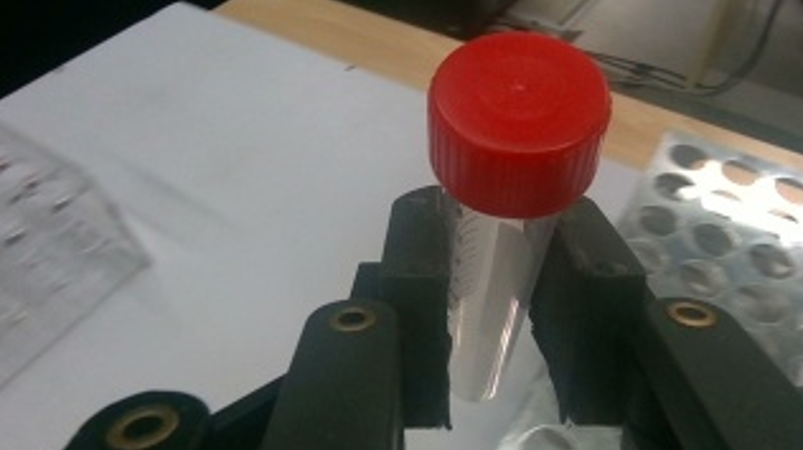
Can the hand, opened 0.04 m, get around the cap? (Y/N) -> Y
